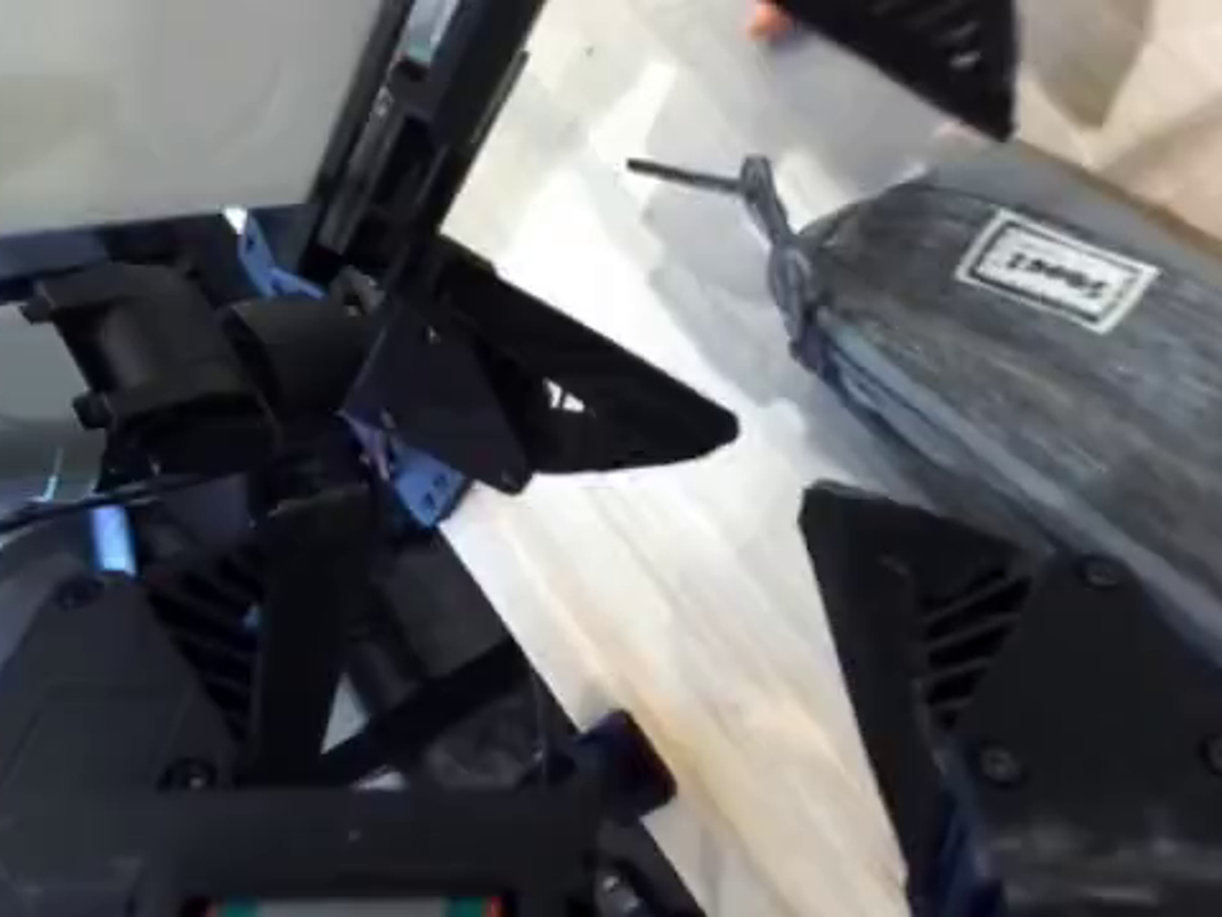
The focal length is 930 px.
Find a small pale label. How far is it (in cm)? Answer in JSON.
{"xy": [1062, 276], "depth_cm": 20.5}
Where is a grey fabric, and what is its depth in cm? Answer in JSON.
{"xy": [1169, 441], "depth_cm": 18.0}
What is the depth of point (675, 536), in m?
0.375
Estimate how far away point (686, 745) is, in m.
0.409
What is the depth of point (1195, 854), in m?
0.097
